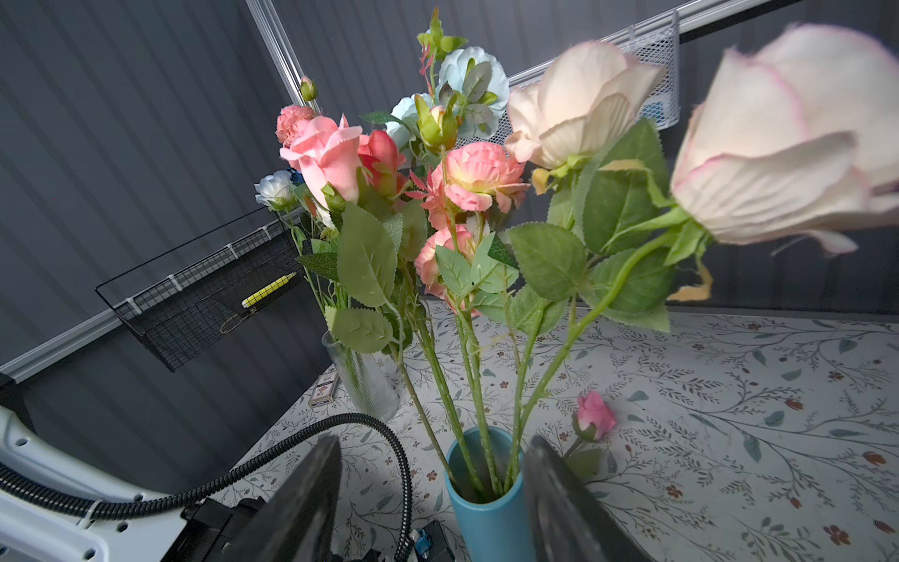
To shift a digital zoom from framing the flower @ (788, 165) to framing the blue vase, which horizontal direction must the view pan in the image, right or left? Left.
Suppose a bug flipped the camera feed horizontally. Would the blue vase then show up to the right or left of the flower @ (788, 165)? Right.
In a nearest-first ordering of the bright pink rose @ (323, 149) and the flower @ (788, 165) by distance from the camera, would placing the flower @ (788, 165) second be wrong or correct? Wrong.
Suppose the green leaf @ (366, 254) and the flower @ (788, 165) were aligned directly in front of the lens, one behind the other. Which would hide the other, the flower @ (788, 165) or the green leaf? The flower.
